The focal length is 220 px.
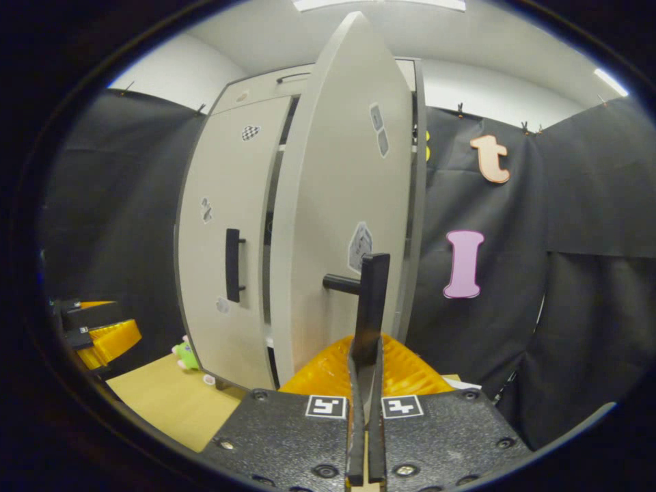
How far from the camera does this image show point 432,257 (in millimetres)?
799

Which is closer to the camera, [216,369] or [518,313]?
[216,369]

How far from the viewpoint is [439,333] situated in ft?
2.600

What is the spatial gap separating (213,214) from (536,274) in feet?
4.006

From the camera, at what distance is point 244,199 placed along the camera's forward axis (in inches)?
15.34

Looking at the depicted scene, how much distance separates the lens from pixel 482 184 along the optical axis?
2.407 ft

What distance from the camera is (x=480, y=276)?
744 mm

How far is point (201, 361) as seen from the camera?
0.480 metres

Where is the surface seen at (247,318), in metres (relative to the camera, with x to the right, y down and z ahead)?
(-0.169, 0.165, 0.405)

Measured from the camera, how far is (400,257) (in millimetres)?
295

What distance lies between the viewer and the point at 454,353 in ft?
2.542

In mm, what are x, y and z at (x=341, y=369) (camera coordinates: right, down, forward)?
(4, 72, 96)

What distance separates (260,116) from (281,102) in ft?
0.185

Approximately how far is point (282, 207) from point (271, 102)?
44.8 centimetres

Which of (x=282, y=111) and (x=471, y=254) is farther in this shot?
(x=471, y=254)

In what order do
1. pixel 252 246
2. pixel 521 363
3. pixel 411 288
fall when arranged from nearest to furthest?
pixel 411 288 → pixel 252 246 → pixel 521 363

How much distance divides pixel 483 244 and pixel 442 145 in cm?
52.8

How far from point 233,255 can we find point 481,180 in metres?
0.963

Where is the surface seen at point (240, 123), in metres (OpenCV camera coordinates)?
(-0.214, -0.313, 0.398)

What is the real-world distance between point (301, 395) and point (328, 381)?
22mm

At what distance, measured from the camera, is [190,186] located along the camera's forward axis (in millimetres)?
425

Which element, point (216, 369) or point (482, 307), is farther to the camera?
point (482, 307)

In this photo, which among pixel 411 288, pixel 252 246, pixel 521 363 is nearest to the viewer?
pixel 411 288
